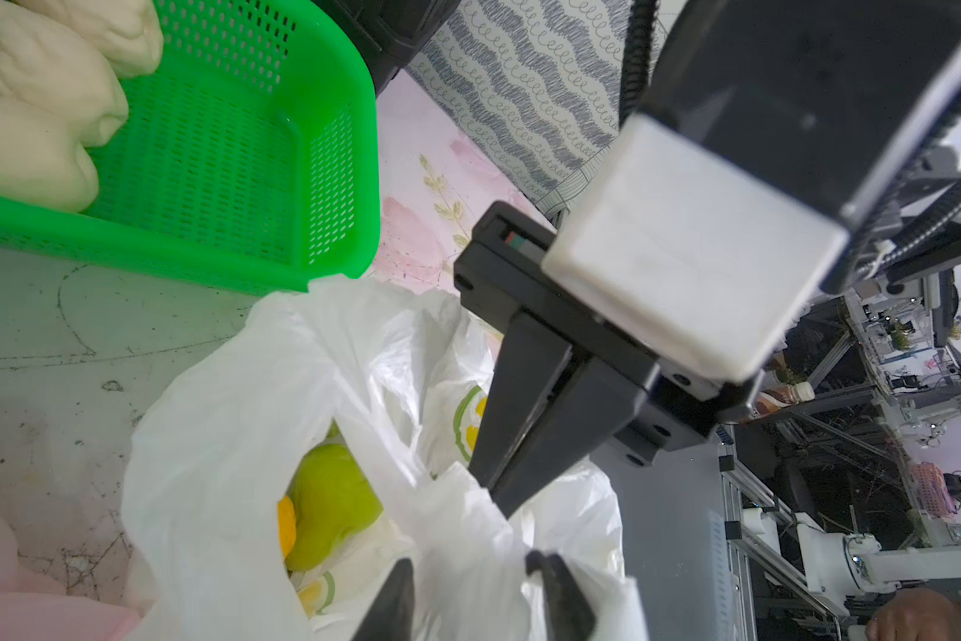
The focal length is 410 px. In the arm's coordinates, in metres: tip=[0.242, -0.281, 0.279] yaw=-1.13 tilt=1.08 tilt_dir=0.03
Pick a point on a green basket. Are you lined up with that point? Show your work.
Green basket: pixel (238, 201)
Spot straight below the gripper: (480, 579)
Offset right in the image ≈ -0.077 m
Offset up in the image ≈ 0.275 m
Image right, in the arm's axes = (cos(yaw), sin(yaw)) = (cos(-1.13), sin(-1.13)) = (0.427, -0.904)
Image up, in the arm's axes = (-sin(yaw), cos(yaw)) = (0.904, 0.427)
Move = offset right * image right + offset up * image up = -0.077 * (0.427, -0.904) + 0.275 * (0.904, 0.427) = (0.216, 0.187) m
New position = tip + move = (0.242, -0.281) + (0.216, 0.187) = (0.458, -0.094) m
Length of the move = sqrt(0.216^2 + 0.187^2) = 0.286 m
Lined up (within 0.02 m)? 0.286 >= 0.02, so no
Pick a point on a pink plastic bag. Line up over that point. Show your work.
Pink plastic bag: pixel (9, 640)
Spot straight below the gripper: (480, 579)
Offset right in the image ≈ -0.108 m
Offset up in the image ≈ -0.028 m
Image right, in the arm's axes = (cos(yaw), sin(yaw)) = (cos(-1.13), sin(-1.13)) = (0.427, -0.904)
Image up, in the arm's axes = (-sin(yaw), cos(yaw)) = (0.904, 0.427)
Move = offset right * image right + offset up * image up = -0.108 * (0.427, -0.904) + (-0.028) * (0.904, 0.427) = (-0.071, 0.086) m
New position = tip + move = (0.242, -0.281) + (-0.071, 0.086) = (0.171, -0.195) m
Length of the move = sqrt((-0.071)^2 + 0.086^2) = 0.112 m
Lined up to begin with (within 0.02 m)? 0.112 >= 0.02, so no
